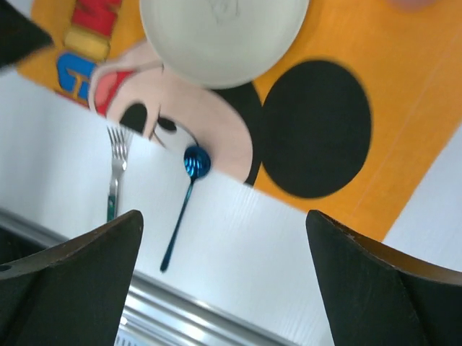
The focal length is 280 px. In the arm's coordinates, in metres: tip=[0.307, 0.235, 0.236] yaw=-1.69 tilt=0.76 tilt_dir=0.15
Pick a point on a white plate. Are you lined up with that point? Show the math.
White plate: pixel (219, 43)
Where the gripper would land if it went straight down: (267, 167)
Gap right in the picture ≈ -0.062 m
Gap up in the picture ≈ 0.151 m
Picture right, in the arm's axes = (cos(yaw), sin(yaw)) = (cos(-1.69), sin(-1.69)) = (-0.119, -0.993)
Picture up, in the arm's axes = (-sin(yaw), cos(yaw)) = (0.993, -0.119)
Move = gap right · picture right + gap up · picture up = -0.062 · (-0.119, -0.993) + 0.151 · (0.993, -0.119) = (0.157, 0.044) m
Target = tip + move = (0.307, 0.235) + (0.157, 0.044) = (0.464, 0.279) m
Length of the move = √(0.157² + 0.044²) = 0.163 m
Lined up (within 0.02 m)? 0.163 ≥ 0.02, so no
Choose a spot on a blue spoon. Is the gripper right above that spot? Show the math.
Blue spoon: pixel (198, 163)
Where the gripper would land if it went straight down: (267, 167)
Gap right in the picture ≈ -0.087 m
Gap up in the picture ≈ 0.003 m
Picture right, in the arm's axes = (cos(yaw), sin(yaw)) = (cos(-1.69), sin(-1.69)) = (-0.119, -0.993)
Picture up, in the arm's axes = (-sin(yaw), cos(yaw)) = (0.993, -0.119)
Move = gap right · picture right + gap up · picture up = -0.087 · (-0.119, -0.993) + 0.003 · (0.993, -0.119) = (0.013, 0.086) m
Target = tip + move = (0.307, 0.235) + (0.013, 0.086) = (0.320, 0.321) m
Length of the move = √(0.013² + 0.086²) = 0.087 m
Lined up (within 0.02 m)? 0.087 ≥ 0.02, so no
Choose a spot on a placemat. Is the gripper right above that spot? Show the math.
Placemat: pixel (337, 132)
Where the gripper would land if it went straight down: (267, 167)
Gap right in the picture ≈ 0.081 m
Gap up in the picture ≈ 0.044 m
Picture right, in the arm's axes = (cos(yaw), sin(yaw)) = (cos(-1.69), sin(-1.69)) = (-0.119, -0.993)
Picture up, in the arm's axes = (-sin(yaw), cos(yaw)) = (0.993, -0.119)
Move = gap right · picture right + gap up · picture up = 0.081 · (-0.119, -0.993) + 0.044 · (0.993, -0.119) = (0.034, -0.086) m
Target = tip + move = (0.307, 0.235) + (0.034, -0.086) = (0.341, 0.149) m
Length of the move = √(0.034² + (-0.086)²) = 0.092 m
Lined up (within 0.02 m)? 0.092 ≥ 0.02, so no
